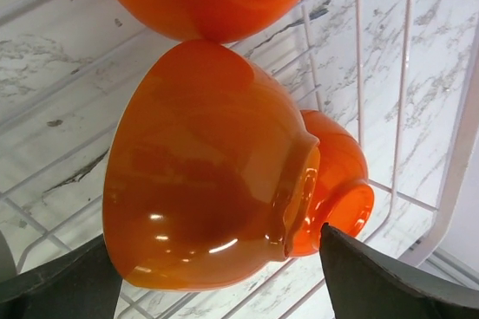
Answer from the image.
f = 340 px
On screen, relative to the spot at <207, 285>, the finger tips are higher.
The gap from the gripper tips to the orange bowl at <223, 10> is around 4 in.
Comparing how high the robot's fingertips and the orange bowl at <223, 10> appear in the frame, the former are lower.
